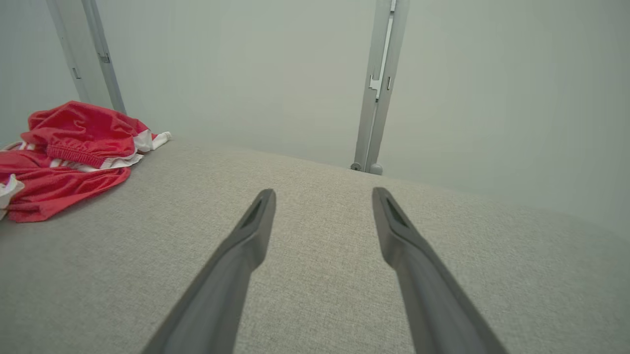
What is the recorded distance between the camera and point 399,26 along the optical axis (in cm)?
59.3

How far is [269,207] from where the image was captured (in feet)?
0.32

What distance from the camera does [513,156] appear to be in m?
0.64

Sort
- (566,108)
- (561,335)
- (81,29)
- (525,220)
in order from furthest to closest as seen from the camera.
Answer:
(81,29)
(566,108)
(525,220)
(561,335)

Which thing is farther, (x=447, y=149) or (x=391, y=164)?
(x=391, y=164)

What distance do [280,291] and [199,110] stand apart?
83.9 centimetres

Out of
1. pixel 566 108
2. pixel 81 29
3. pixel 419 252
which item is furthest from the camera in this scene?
pixel 81 29

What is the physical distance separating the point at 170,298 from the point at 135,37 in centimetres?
98.4

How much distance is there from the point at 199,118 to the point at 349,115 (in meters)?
0.56

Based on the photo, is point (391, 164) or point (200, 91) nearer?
point (391, 164)

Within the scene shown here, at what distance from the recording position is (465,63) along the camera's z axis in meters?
0.58

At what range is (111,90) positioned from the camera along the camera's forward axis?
3.059 ft

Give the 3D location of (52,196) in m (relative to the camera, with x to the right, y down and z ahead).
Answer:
(-0.338, 0.026, 0.297)

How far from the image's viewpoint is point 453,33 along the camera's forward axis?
1.848ft

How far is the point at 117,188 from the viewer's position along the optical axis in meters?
0.34

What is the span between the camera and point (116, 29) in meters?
0.82

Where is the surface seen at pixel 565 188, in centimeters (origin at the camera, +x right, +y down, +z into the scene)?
(68.2, 3.1, 62.5)

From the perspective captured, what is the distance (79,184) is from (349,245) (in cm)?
37.2

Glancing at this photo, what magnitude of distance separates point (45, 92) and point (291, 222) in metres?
1.01

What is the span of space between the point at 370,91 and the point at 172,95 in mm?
713

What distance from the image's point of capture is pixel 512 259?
0.27m

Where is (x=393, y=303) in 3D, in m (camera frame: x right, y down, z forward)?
(0.072, 0.114, 0.216)

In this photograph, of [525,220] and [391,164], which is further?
[391,164]
